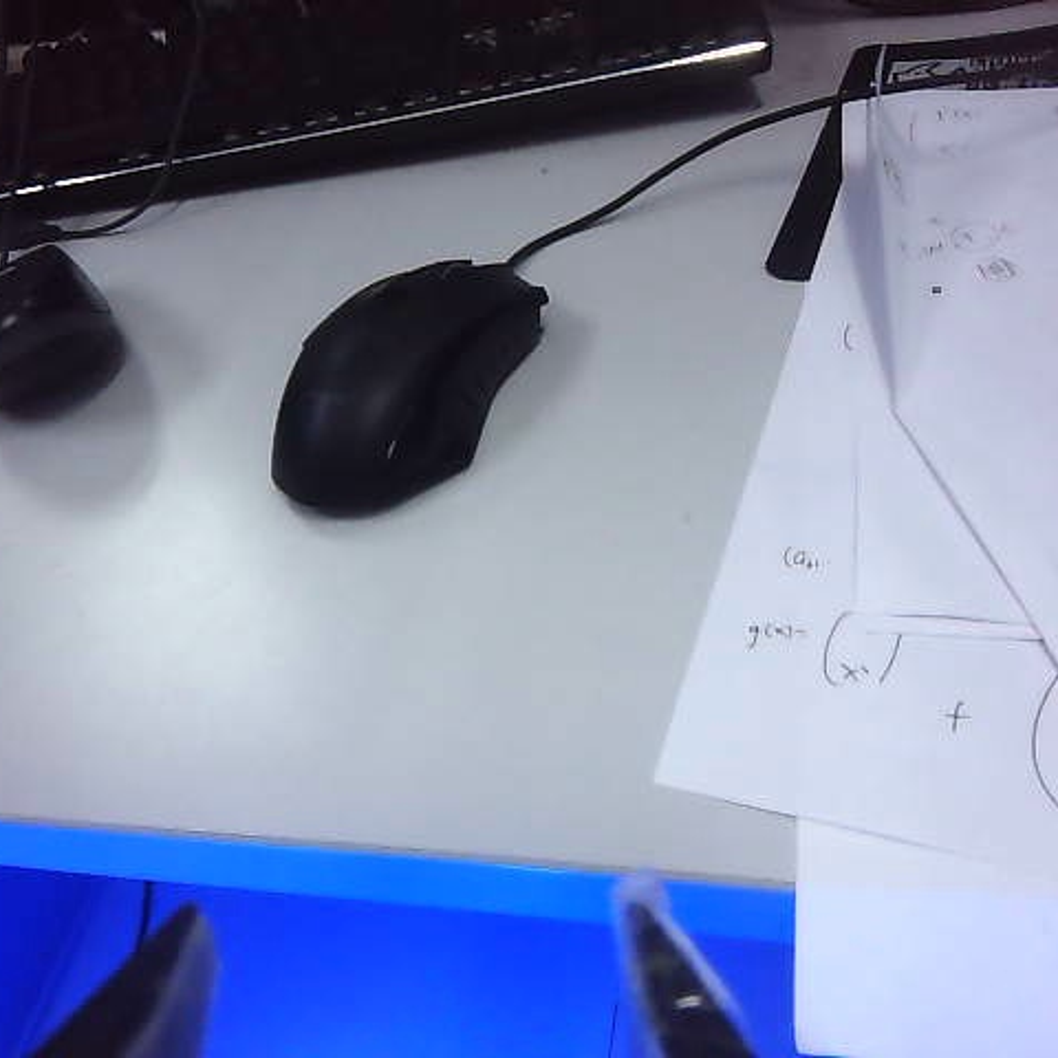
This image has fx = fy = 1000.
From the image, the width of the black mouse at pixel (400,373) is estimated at six centimetres.
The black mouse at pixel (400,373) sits thirty centimetres from the camera.
